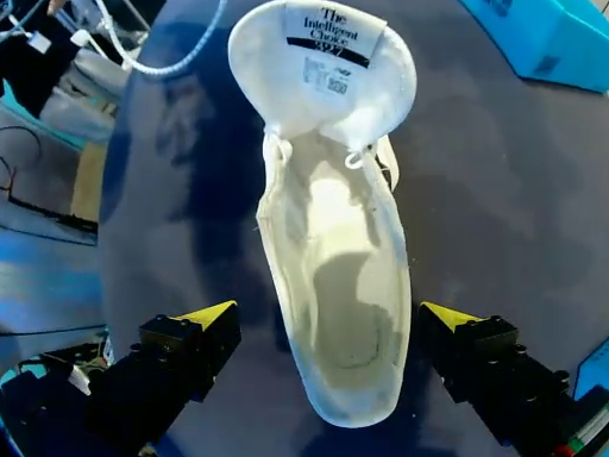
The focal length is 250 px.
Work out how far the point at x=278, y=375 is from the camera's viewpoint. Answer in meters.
Its depth is about 0.214 meters.
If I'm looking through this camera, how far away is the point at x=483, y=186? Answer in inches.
I'd say 7.8 inches.
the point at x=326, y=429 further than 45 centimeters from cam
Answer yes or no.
no
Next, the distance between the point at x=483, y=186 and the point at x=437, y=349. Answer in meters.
Looks like 0.193 meters.
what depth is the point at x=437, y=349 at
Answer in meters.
Around 0.081 meters.
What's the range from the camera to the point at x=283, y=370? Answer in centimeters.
Estimated at 21.3 centimeters.
